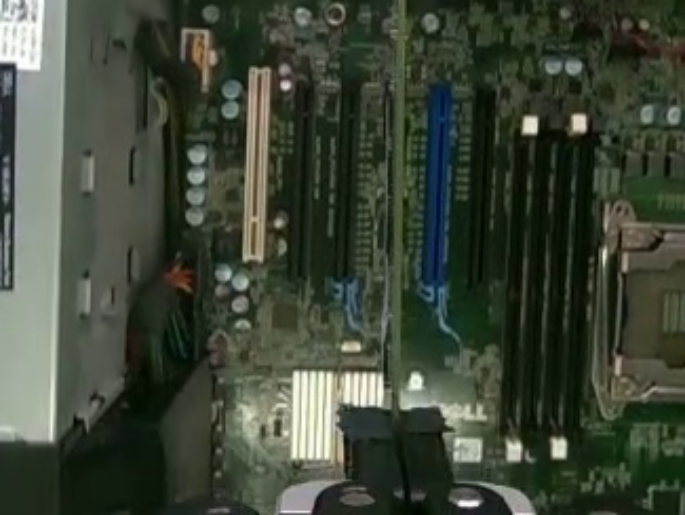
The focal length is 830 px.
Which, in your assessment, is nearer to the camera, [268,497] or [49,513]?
[49,513]

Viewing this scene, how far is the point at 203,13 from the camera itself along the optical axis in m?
0.37

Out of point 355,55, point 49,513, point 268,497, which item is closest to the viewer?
point 49,513

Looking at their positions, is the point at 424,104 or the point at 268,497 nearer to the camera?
the point at 424,104

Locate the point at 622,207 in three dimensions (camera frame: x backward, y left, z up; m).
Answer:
(-0.384, -0.131, 0.023)

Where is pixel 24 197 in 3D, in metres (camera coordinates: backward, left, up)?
(-0.235, 0.090, 0.017)

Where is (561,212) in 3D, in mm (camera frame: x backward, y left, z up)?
(-382, -102, 21)

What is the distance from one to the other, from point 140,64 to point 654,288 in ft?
0.82

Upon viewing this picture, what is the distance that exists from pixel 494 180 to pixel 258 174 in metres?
0.11

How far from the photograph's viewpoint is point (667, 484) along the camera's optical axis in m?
0.40

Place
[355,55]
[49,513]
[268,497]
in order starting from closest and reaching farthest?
[49,513], [355,55], [268,497]

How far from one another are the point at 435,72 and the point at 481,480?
191mm

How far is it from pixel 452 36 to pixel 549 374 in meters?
0.16

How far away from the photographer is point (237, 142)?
0.38m

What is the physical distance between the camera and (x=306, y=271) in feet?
1.25

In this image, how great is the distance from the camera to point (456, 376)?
394mm

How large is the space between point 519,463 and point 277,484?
0.374 feet

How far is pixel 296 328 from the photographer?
0.39m

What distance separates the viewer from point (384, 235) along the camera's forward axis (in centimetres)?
38.5

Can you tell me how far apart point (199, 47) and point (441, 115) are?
111 millimetres

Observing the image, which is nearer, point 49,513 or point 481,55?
point 49,513

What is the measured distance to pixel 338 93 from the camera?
1.228 ft

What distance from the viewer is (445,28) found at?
37.2 centimetres
